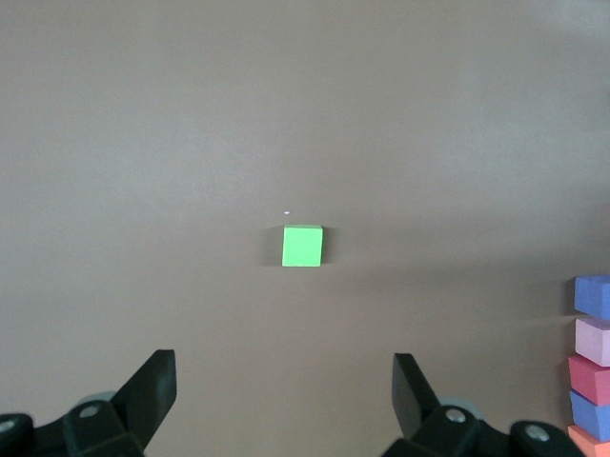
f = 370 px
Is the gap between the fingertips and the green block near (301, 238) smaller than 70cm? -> Yes.
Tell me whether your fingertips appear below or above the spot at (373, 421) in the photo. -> Above.
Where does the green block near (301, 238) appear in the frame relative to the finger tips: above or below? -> Above.
